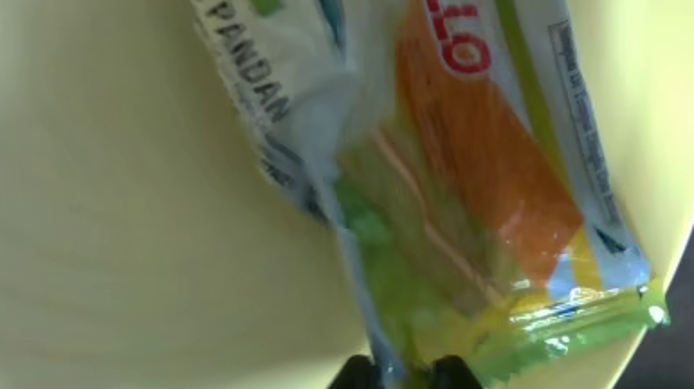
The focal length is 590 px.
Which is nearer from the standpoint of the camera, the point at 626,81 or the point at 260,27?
the point at 260,27

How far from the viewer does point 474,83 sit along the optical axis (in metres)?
0.081

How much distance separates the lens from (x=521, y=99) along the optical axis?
82mm

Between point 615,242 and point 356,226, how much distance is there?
0.141 ft

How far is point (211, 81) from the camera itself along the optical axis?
0.090 meters

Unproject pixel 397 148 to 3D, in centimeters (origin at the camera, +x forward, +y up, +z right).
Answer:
(8.3, 0.7, 0.7)

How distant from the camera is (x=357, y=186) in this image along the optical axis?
8.3 centimetres

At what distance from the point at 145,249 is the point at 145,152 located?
0.049 feet

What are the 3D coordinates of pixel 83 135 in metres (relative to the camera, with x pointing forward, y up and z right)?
(0.085, 0.008, -0.037)

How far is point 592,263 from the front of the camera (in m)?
0.093

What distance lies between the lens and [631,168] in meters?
0.106

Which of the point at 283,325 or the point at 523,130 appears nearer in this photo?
the point at 523,130

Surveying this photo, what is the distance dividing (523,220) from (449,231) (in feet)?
0.039

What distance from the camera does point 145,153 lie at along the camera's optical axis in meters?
0.089

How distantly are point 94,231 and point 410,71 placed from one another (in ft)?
0.169

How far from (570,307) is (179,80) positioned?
71 mm

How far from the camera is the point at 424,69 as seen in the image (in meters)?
0.081

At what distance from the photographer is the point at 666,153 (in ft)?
0.338

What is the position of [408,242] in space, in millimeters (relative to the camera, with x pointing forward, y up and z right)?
(86, -7, 9)

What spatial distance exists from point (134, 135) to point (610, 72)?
8.3cm
